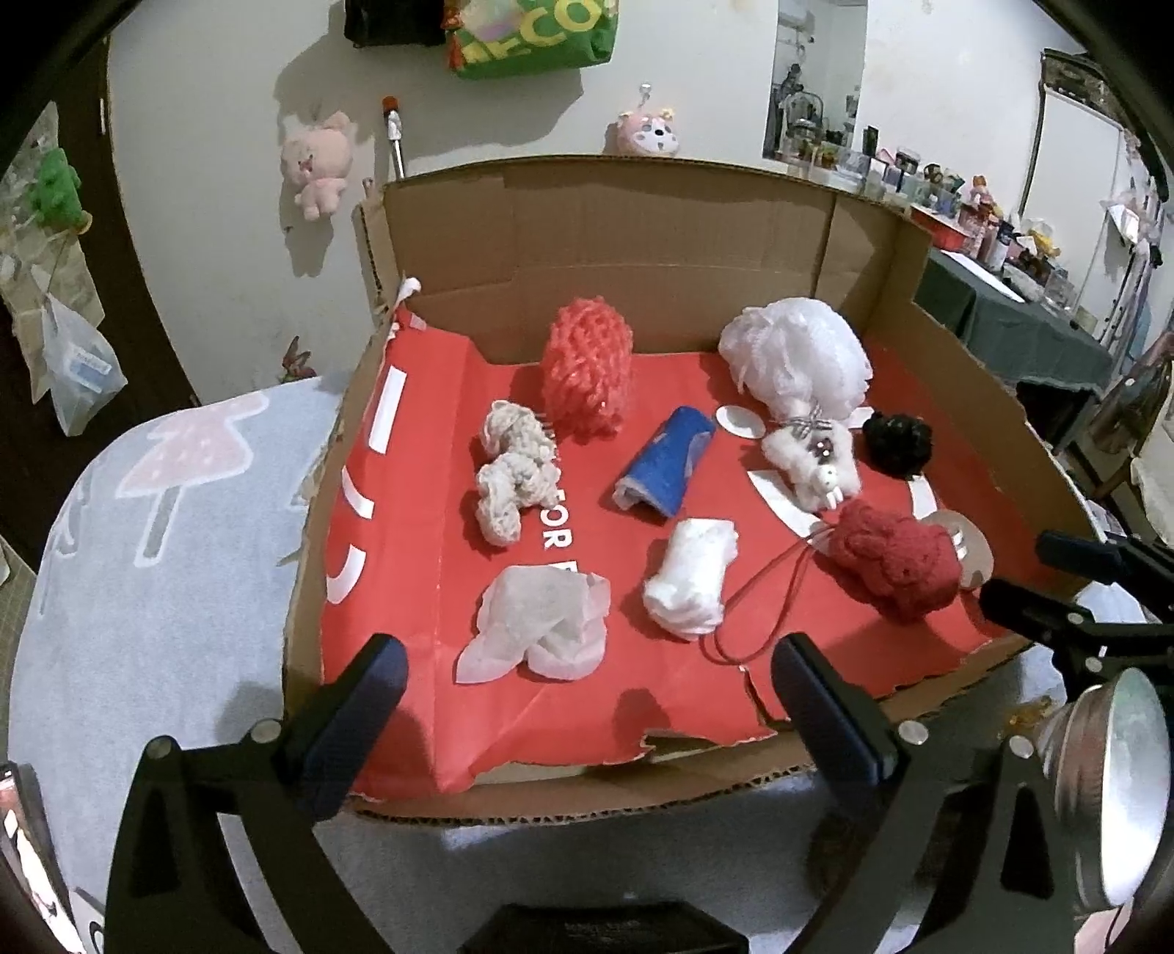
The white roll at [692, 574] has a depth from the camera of 16.5 cm.
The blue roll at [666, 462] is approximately 2.6 cm in width.
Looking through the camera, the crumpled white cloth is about 15.3 cm away.
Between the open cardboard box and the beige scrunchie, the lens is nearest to the beige scrunchie.
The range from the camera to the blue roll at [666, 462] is 20.4 cm.
